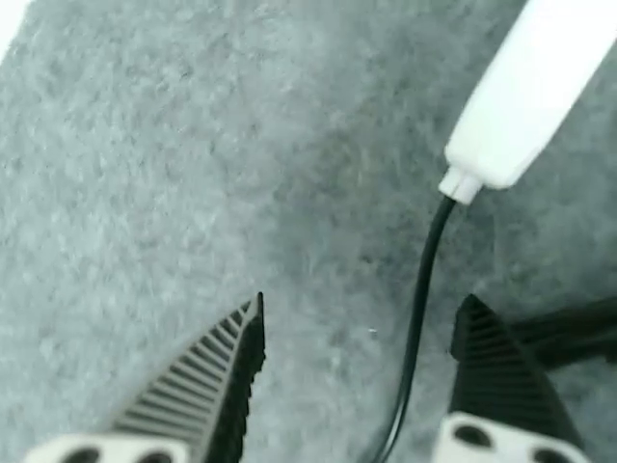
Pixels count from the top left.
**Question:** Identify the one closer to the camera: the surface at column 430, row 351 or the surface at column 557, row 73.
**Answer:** the surface at column 557, row 73

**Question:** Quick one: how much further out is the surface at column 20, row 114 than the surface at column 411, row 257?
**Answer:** roughly 80 millimeters

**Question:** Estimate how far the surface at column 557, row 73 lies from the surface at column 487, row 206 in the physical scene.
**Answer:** roughly 48 millimeters

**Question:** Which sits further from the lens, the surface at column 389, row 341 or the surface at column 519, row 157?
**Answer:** the surface at column 389, row 341

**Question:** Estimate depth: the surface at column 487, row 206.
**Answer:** roughly 136 millimeters

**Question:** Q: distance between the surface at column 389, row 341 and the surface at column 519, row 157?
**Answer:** roughly 72 millimeters

